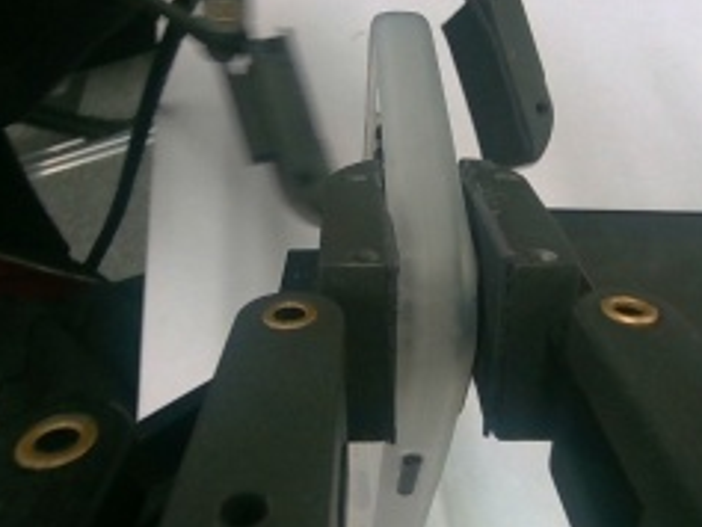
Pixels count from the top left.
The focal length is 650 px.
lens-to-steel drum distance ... Steel drum not visible
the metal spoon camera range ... Not visible
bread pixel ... Bread not found
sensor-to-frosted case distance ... 11 cm
